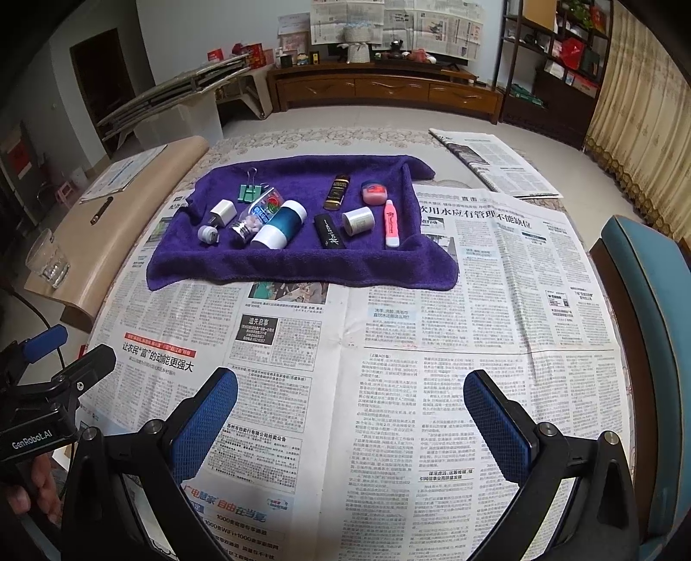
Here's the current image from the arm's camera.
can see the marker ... Yes
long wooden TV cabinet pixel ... (388,92)
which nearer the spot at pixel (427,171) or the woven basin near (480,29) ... Can't see any woven basin
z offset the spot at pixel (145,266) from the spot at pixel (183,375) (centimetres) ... 8.7
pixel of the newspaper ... (388,345)
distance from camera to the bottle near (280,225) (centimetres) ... 28.9
